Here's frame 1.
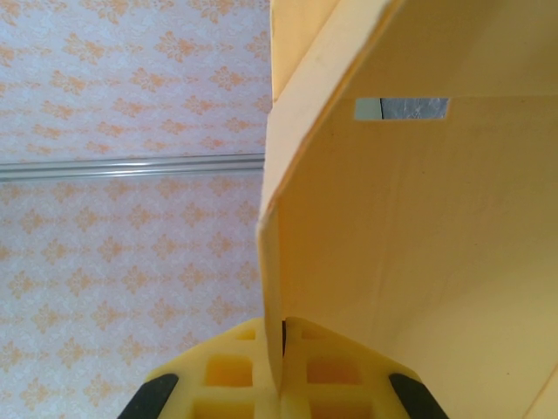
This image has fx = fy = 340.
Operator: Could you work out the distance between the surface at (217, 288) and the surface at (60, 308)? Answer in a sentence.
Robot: In the real scene, the surface at (217, 288) and the surface at (60, 308) are separated by 33.4 cm, point to point.
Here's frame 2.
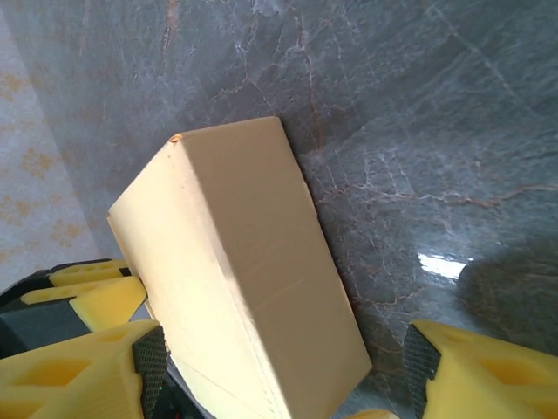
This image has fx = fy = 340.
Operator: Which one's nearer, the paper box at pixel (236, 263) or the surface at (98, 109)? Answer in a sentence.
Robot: Of the paper box at pixel (236, 263) and the surface at (98, 109), nearest the camera position is the paper box at pixel (236, 263).
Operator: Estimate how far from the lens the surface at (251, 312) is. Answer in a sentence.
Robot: From the viewpoint of this photo, the surface at (251, 312) is 10.5 cm away.
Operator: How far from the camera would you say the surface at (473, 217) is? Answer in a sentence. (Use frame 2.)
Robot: From the lens, the surface at (473, 217) is about 8.3 cm away.
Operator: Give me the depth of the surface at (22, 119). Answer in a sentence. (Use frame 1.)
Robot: The distance from the camera to the surface at (22, 119) is 61.6 cm.
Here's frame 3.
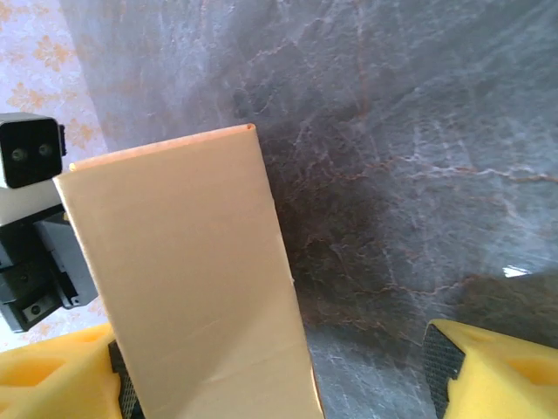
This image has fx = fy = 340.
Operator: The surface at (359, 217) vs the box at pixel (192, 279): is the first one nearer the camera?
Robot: nope
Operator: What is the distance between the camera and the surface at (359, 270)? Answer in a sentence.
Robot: The photo places the surface at (359, 270) at a depth of 12.7 cm.
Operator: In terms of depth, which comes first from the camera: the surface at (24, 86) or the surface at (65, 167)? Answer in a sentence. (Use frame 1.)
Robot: When the surface at (24, 86) and the surface at (65, 167) are compared by distance to the camera, the closer is the surface at (24, 86).
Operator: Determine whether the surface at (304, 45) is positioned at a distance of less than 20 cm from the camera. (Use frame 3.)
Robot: yep
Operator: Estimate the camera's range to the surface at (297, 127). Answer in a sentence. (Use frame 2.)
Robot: The depth of the surface at (297, 127) is 11.9 cm.
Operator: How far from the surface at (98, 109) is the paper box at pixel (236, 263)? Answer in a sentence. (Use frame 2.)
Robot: The distance separating the paper box at pixel (236, 263) and the surface at (98, 109) is roughly 27.1 cm.
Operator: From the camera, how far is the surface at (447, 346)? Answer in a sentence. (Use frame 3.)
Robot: Seen from the camera, the surface at (447, 346) lies at a depth of 8.1 cm.
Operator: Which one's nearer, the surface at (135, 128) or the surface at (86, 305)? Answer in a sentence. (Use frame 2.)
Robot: Comparing how far the surface at (135, 128) and the surface at (86, 305) are from the camera, the nearer is the surface at (86, 305).
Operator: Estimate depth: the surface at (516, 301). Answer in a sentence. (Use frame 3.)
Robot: From where the picture was taken, the surface at (516, 301) is about 8.1 cm away.
